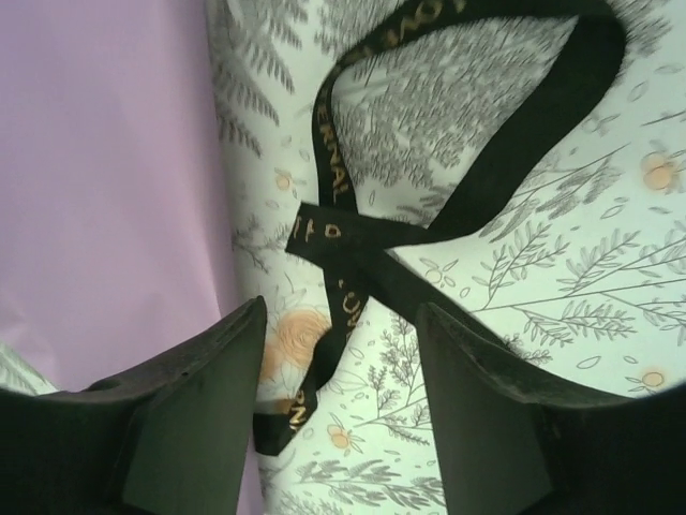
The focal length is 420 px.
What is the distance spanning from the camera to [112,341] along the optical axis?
0.976ft

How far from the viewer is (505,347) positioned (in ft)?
0.718

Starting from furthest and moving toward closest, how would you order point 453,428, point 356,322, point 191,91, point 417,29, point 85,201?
point 85,201 > point 356,322 > point 191,91 > point 417,29 > point 453,428

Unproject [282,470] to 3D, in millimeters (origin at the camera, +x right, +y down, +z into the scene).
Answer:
(-43, 147, 288)

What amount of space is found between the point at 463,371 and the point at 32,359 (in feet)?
1.205

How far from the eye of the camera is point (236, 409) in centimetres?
10.9

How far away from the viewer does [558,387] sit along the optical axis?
0.074 m

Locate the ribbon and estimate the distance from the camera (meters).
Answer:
[482,182], 0.199 meters

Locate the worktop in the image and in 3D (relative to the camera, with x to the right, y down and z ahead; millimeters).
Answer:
(557, 300), at (104, 22, 205)

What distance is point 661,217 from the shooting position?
0.599ft

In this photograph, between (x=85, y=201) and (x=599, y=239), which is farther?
(x=85, y=201)

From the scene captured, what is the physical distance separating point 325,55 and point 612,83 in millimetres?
127

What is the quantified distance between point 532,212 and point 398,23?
0.351 feet

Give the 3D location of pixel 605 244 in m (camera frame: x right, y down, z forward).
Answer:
(0.119, -0.005, 0.192)

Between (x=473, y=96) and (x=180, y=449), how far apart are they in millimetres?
180

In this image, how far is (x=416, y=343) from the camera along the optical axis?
0.233 meters

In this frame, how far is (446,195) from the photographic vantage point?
0.206 m

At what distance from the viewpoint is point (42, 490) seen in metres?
0.045

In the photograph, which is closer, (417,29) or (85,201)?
(417,29)
